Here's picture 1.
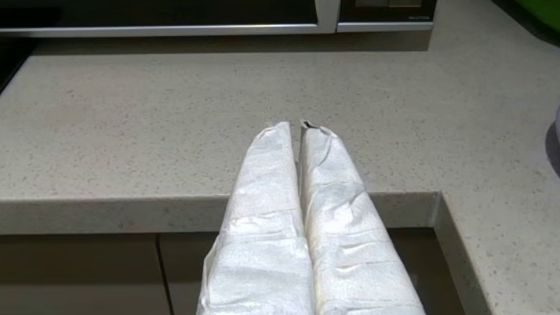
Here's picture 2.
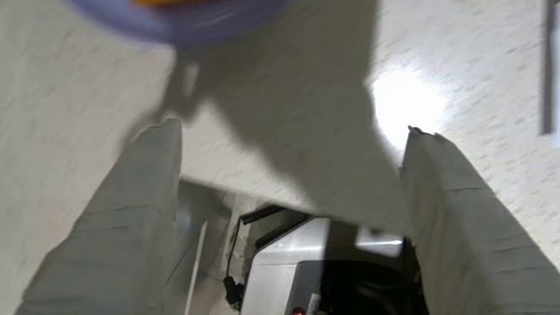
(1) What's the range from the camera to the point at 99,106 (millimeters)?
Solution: 339 millimetres.
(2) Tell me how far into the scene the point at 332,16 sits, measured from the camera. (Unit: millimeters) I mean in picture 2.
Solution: 320 millimetres.
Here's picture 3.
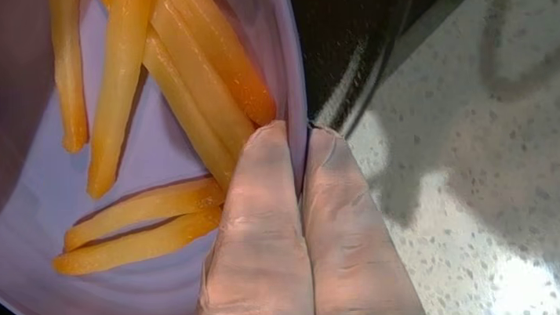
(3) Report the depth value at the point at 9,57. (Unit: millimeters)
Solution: 186 millimetres.
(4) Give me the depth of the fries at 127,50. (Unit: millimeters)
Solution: 143 millimetres.
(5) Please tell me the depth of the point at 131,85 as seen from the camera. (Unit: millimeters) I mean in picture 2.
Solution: 335 millimetres.
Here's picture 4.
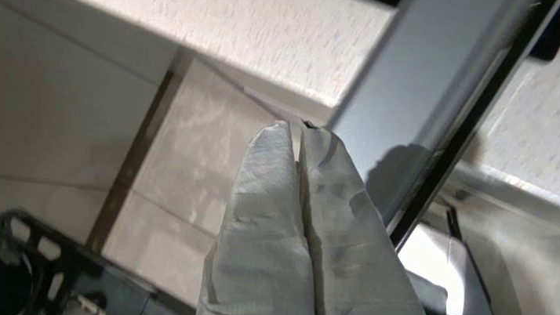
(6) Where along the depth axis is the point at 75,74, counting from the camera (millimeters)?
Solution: 1122 millimetres.
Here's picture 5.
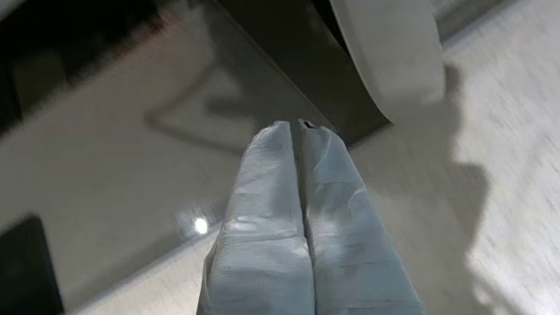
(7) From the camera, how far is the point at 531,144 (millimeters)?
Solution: 325 millimetres.
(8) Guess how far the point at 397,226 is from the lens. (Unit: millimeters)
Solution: 342 millimetres.
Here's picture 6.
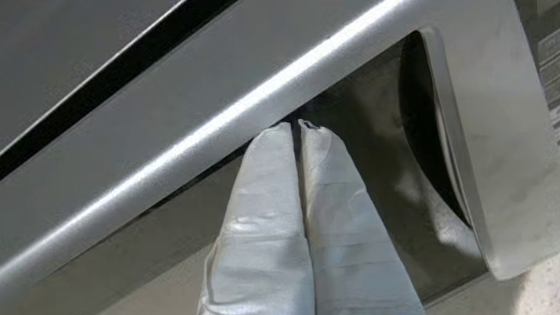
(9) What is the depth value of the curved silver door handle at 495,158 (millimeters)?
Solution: 141 millimetres.
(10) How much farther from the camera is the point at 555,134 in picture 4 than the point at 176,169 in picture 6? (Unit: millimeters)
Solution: 288 millimetres.
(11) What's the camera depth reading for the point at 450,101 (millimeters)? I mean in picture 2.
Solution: 325 millimetres.
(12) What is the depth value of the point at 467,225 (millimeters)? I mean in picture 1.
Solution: 355 millimetres.
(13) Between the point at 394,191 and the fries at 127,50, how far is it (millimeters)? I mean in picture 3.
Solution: 119 millimetres.
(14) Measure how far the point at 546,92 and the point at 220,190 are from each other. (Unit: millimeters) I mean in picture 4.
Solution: 1106 millimetres.
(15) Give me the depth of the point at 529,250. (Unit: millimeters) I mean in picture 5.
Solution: 313 millimetres.
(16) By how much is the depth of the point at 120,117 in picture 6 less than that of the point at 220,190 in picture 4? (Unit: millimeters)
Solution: 1317 millimetres.
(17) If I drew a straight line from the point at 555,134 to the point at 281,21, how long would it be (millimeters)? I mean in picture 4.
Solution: 247 millimetres.
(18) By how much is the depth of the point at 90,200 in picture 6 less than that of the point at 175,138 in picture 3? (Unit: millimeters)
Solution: 42 millimetres.
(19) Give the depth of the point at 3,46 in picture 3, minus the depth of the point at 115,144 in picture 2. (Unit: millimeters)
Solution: -158 millimetres.
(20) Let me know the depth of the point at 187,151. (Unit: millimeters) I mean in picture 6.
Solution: 111 millimetres.
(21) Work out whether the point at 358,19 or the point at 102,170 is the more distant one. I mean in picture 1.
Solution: The point at 358,19.
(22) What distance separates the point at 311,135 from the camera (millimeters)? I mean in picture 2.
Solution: 340 millimetres.
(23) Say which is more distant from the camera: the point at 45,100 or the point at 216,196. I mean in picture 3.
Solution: The point at 45,100.
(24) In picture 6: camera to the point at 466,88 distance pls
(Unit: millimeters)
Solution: 120 millimetres.
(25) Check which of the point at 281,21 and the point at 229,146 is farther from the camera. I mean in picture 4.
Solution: The point at 229,146.
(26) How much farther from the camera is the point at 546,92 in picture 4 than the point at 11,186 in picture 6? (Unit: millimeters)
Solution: 278 millimetres.
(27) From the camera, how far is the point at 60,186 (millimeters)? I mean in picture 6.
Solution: 120 millimetres.
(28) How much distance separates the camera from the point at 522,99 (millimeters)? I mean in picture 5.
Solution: 331 millimetres.
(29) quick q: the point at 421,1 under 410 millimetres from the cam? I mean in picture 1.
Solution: Nope.
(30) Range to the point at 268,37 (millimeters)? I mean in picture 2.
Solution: 326 millimetres.
